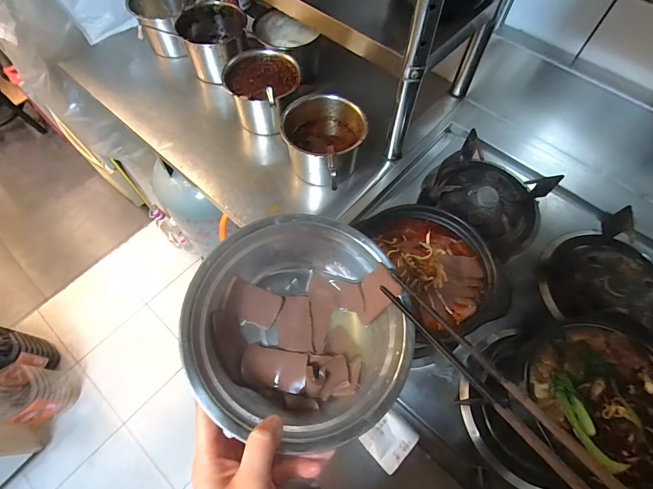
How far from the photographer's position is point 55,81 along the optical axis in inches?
36.10

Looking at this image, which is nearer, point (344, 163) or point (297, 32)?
point (344, 163)

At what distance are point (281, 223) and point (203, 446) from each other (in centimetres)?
18.6

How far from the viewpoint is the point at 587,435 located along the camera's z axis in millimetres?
376

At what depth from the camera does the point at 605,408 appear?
38.7cm

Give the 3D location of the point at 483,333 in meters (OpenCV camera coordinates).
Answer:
(0.272, 0.155, 0.614)

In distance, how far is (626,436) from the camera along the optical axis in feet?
1.227

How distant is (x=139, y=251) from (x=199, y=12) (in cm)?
94.9

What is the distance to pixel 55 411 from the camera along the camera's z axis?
44.35 inches

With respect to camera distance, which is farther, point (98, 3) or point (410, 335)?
point (98, 3)

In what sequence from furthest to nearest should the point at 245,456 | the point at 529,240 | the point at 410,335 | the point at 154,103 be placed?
the point at 154,103
the point at 529,240
the point at 410,335
the point at 245,456

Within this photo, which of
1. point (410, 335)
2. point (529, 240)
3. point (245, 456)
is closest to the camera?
point (245, 456)

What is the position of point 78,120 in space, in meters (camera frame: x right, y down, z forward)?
(-0.698, -0.349, 0.997)

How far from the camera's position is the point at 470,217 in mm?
645

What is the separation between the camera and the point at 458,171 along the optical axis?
679 mm

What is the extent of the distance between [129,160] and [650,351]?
1330 mm

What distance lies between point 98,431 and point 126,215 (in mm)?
990

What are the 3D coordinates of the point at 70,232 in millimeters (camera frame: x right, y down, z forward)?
(-1216, -56, 1678)

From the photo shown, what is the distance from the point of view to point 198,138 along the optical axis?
776mm

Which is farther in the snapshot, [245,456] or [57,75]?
[57,75]

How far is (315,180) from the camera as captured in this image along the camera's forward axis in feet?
2.315

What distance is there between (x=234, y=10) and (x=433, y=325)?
820 millimetres

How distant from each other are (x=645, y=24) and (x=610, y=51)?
5.4cm
